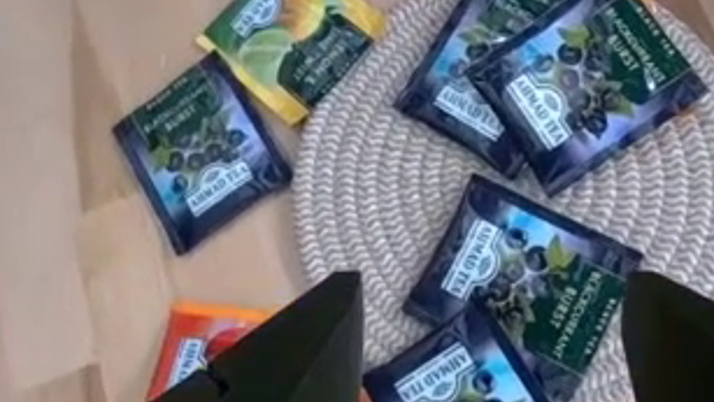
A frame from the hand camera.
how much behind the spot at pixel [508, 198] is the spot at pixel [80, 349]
Around 51 millimetres deeper.

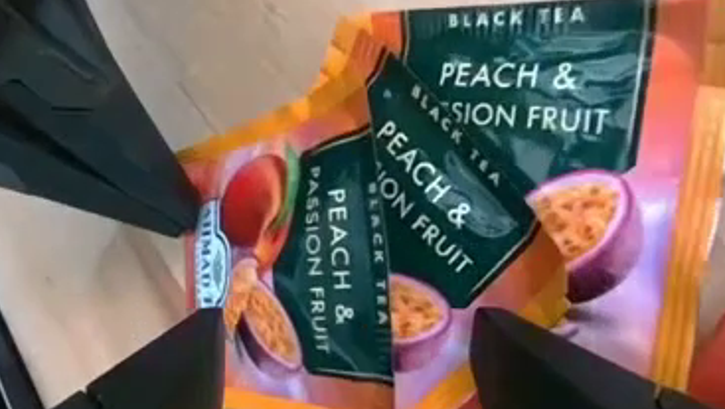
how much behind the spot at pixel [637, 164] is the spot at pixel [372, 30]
Around 27 millimetres deeper.

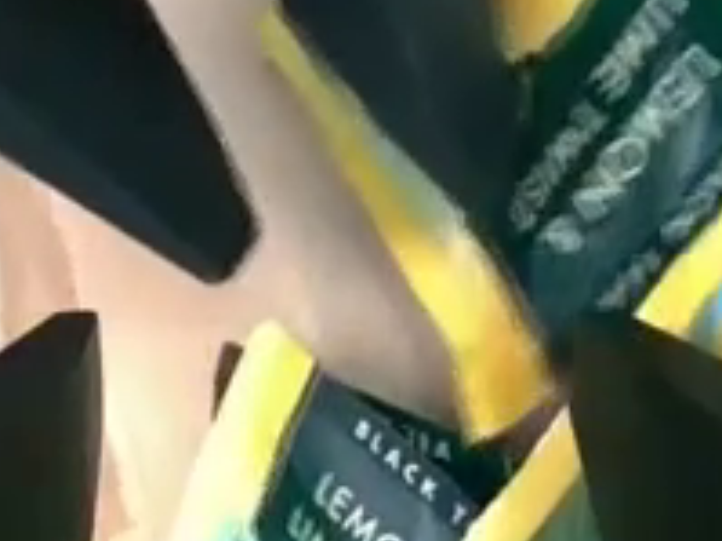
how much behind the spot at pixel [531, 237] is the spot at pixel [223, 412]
Around 38 millimetres deeper.

